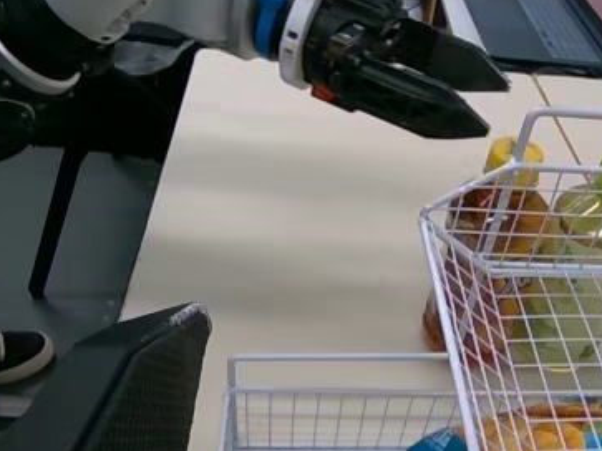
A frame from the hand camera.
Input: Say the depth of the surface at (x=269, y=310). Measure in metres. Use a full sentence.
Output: The surface at (x=269, y=310) has a depth from the camera of 0.454 m.
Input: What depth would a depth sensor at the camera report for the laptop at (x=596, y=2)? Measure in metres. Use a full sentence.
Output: The camera is separated from the laptop at (x=596, y=2) by 1.100 m.
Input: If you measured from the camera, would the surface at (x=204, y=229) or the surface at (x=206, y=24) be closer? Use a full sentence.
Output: From the camera's viewpoint, the closer of the surface at (x=204, y=229) and the surface at (x=206, y=24) is the surface at (x=206, y=24).
